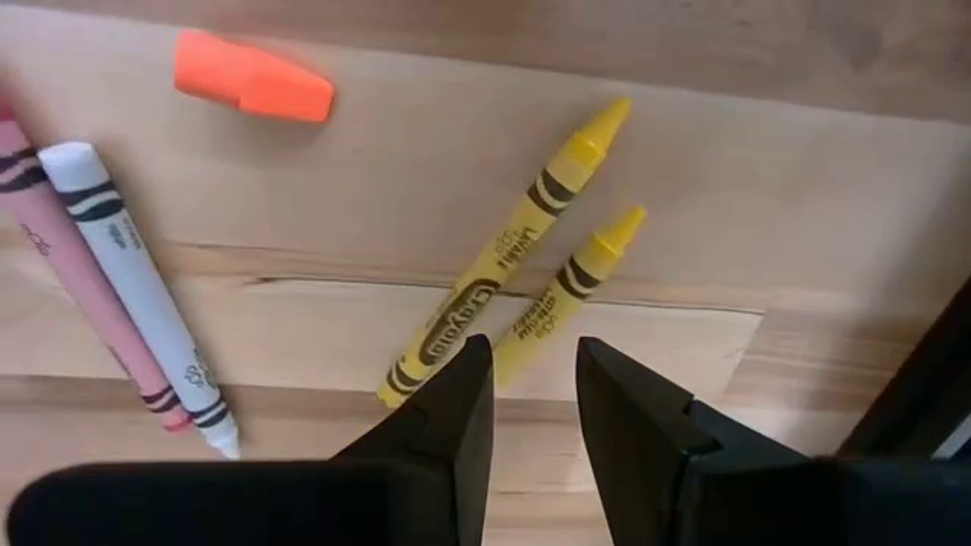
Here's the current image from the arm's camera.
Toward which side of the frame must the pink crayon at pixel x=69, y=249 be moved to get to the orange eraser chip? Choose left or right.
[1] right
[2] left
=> 1
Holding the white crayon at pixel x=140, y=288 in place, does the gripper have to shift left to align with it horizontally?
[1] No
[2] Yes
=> 2
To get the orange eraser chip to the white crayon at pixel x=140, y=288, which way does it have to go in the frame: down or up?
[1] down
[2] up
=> 1
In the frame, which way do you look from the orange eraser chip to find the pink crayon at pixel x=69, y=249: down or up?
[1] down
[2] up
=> 1
